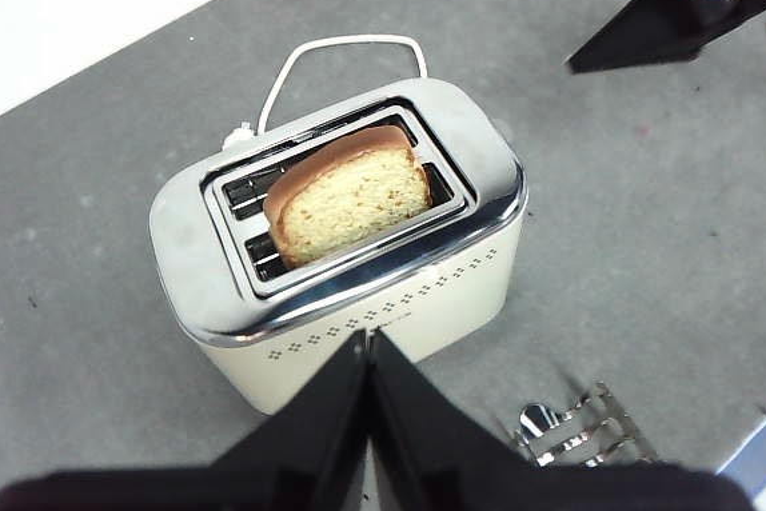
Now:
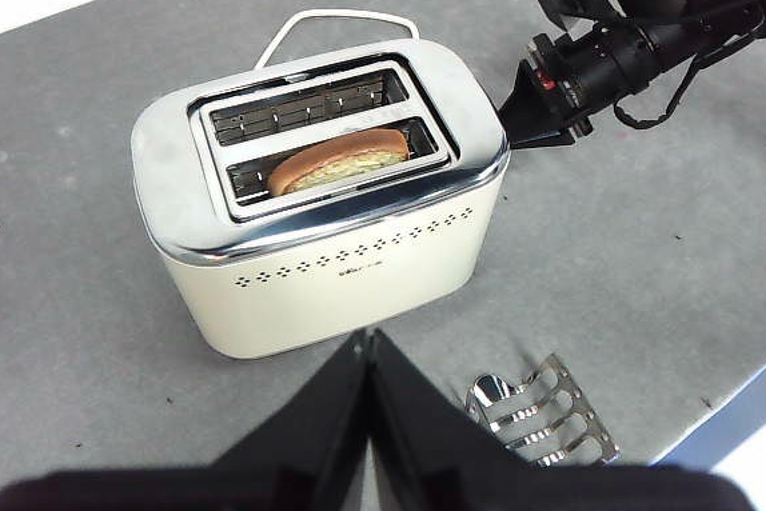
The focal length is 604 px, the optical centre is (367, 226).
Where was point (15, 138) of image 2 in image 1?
[40, 213]
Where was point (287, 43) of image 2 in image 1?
[291, 80]
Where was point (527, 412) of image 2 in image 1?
[578, 440]
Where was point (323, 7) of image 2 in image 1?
[323, 36]
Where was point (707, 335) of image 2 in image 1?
[757, 335]
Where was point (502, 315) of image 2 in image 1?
[541, 339]
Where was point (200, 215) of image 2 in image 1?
[225, 297]
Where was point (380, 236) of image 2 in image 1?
[406, 291]
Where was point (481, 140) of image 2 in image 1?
[496, 180]
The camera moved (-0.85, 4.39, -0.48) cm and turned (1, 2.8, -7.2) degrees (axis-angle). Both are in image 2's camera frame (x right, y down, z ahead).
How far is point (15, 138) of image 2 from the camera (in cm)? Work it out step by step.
Same point in image 1: (40, 213)
Lens distortion: small
With the camera's turn undone = (40, 213) rotated by (-1, -2.8, 7.2) degrees = (5, 179)
Disparity in y = 179 - 138 = 41 px
Pixels from centre = 179 - 226 = -47 px
Depth = (focal length * move down - pixels from centre * move ahead) / disparity = (604 * 4.39 - (-47) * (-0.48)) / 41 = (2651.56 - 22.56) / 41 = 2629 / 41 = 64.1 cm
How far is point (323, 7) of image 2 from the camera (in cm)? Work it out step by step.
Same point in image 1: (323, 36)
Lens distortion: small
With the camera's turn undone = (323, 36) rotated by (-1, -2.8, 7.2) degrees = (317, 41)
Disparity in y = 41 - 7 = 34 px
Pixels from centre = 41 - 226 = -185 px
Depth = (focal length * move down - pixels from centre * move ahead) / disparity = (604 * 4.39 - (-185) * (-0.48)) / 34 = (2651.56 - 88.8) / 34 = 2562.76 / 34 = 75.4 cm
